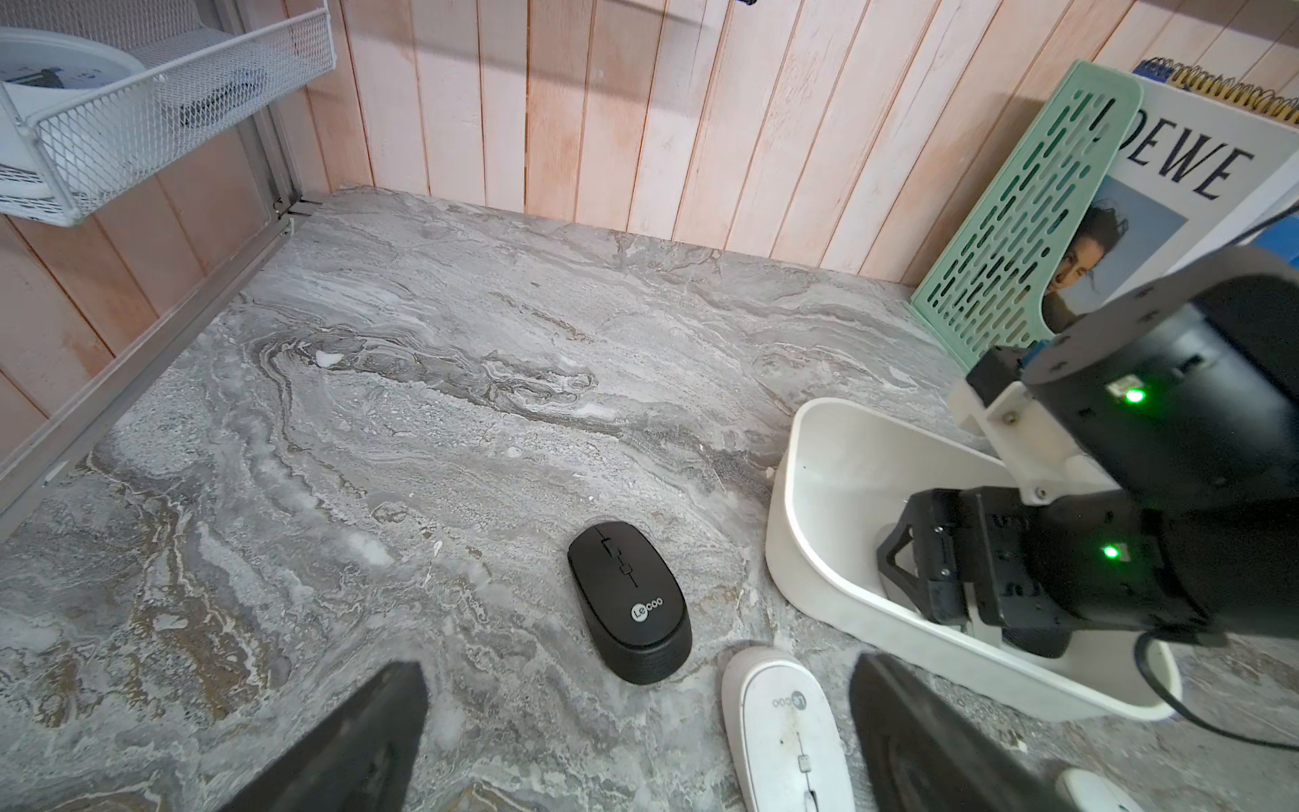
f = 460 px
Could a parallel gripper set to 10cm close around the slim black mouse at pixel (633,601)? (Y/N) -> Y
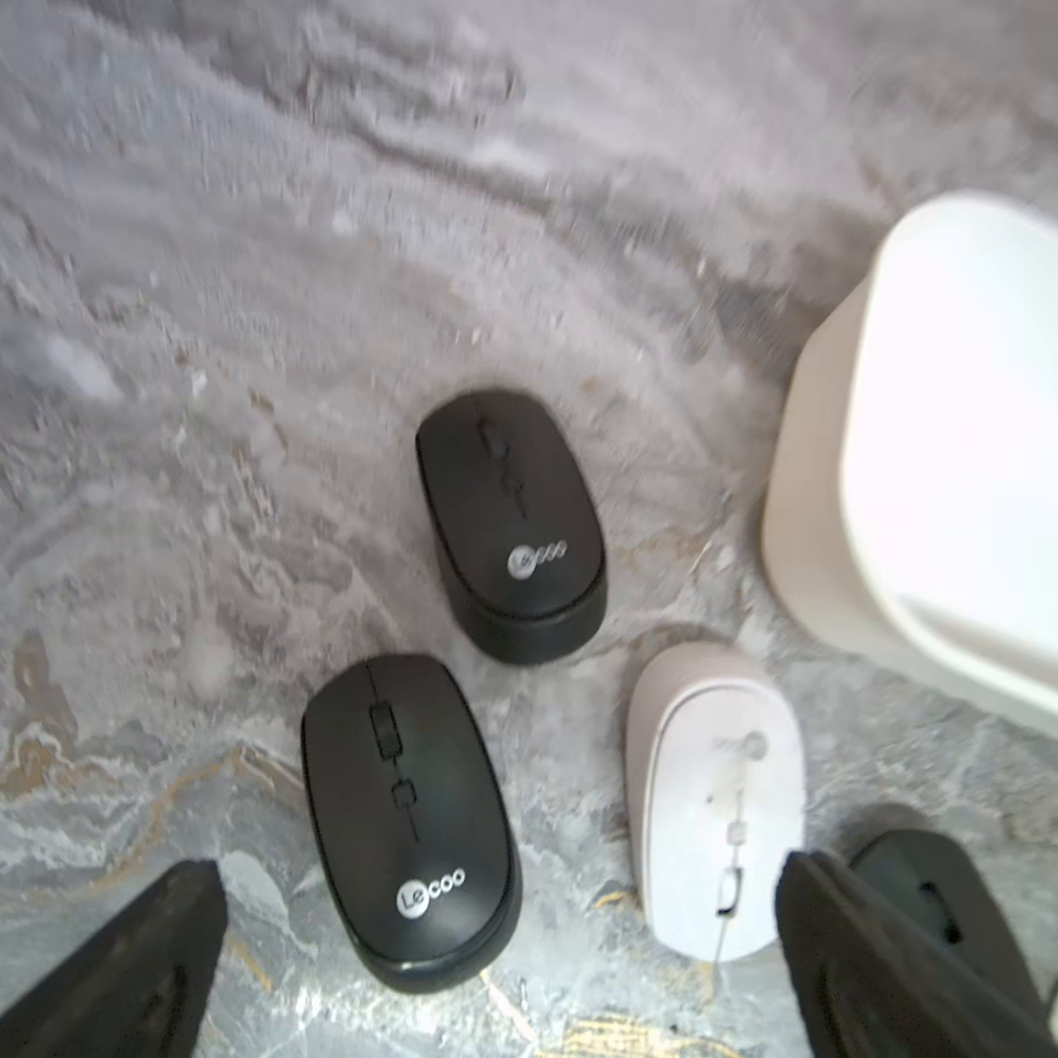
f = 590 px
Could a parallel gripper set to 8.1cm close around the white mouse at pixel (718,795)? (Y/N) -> Y
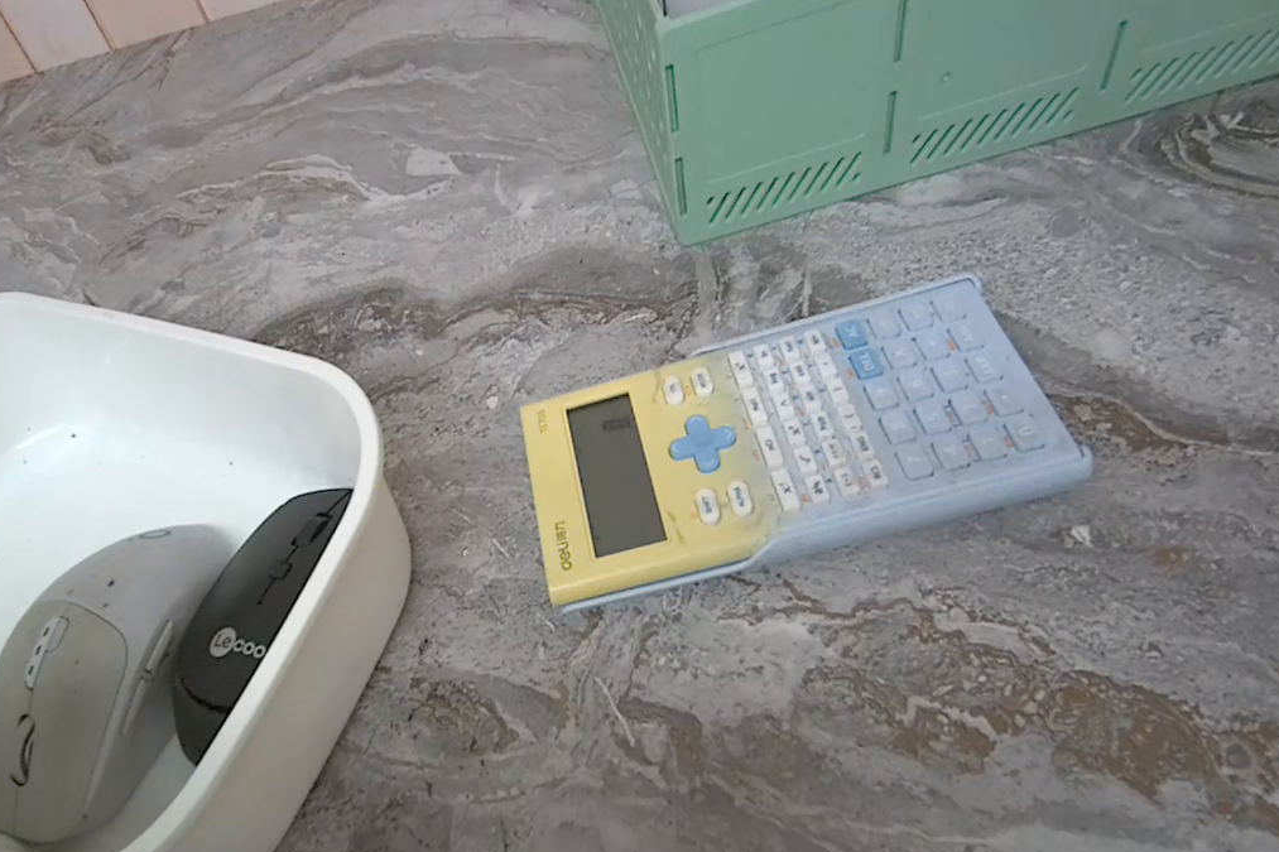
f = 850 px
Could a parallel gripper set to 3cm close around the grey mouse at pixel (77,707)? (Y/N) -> N
